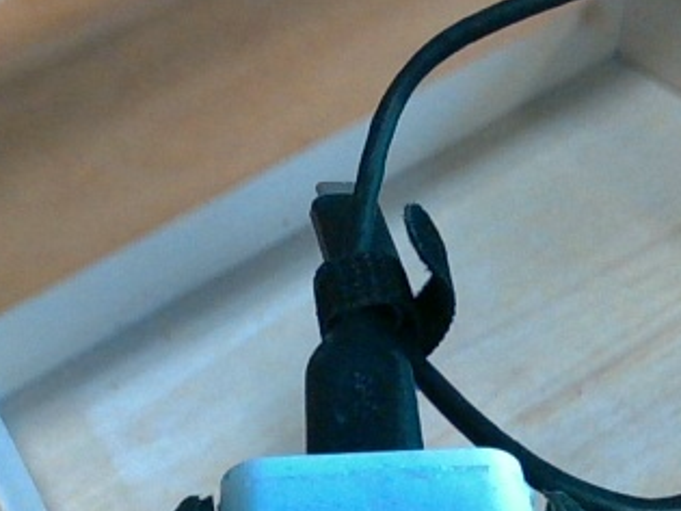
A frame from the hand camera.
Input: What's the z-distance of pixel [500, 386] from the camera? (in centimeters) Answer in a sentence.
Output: The camera is separated from pixel [500, 386] by 32 cm.
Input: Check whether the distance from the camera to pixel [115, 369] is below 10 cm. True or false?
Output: false
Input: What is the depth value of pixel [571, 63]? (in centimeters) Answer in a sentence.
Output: The camera is separated from pixel [571, 63] by 42 cm.
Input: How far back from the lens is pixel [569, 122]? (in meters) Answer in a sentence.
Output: The camera is separated from pixel [569, 122] by 0.41 m.
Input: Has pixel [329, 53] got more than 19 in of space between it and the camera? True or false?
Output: false
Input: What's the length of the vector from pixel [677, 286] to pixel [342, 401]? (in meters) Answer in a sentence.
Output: As the crow flies, pixel [677, 286] to pixel [342, 401] is 0.27 m.
